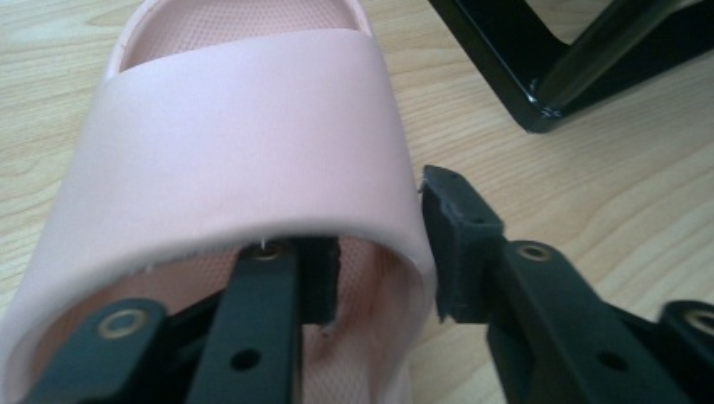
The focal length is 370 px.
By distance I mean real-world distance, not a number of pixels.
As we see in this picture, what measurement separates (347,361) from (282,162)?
6.4 centimetres

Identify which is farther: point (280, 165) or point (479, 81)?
point (479, 81)

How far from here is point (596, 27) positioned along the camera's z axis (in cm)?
13.0

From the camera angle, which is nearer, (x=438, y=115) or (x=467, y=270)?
(x=467, y=270)

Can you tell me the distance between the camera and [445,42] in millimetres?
185

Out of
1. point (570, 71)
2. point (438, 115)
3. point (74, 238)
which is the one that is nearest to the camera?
point (74, 238)

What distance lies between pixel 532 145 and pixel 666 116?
0.271ft

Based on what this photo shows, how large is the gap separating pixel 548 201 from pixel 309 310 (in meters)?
0.127

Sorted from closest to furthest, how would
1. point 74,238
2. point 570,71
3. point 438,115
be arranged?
point 74,238 < point 570,71 < point 438,115

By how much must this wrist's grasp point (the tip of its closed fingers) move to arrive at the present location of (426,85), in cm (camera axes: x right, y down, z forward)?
(2.3, -5.8, 6.2)

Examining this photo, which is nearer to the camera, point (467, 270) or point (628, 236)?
point (467, 270)

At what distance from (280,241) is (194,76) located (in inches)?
1.91

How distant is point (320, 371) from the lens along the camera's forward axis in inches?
4.15

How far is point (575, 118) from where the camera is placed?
17.6cm

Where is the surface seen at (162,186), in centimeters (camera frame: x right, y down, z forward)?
(-4.1, -0.3, 7.6)

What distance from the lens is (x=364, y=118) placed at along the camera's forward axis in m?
0.090

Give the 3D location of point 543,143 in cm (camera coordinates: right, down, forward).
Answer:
(8.7, -2.8, 17.1)

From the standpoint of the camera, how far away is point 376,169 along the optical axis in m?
0.083

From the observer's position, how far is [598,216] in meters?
0.162

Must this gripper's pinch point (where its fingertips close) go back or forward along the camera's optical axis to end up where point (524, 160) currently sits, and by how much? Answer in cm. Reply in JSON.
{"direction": "forward", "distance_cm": 5.5}

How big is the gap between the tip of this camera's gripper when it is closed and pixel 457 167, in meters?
0.062

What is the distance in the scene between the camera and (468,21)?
0.579 ft

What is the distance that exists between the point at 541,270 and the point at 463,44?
14.9 cm

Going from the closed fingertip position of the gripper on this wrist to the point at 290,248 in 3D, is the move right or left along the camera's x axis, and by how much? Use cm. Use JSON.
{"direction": "left", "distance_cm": 2.4}

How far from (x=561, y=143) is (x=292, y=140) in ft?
0.476

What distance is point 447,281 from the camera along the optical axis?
0.085 metres

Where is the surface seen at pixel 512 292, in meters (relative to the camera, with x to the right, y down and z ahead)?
(0.029, 0.017, 0.068)
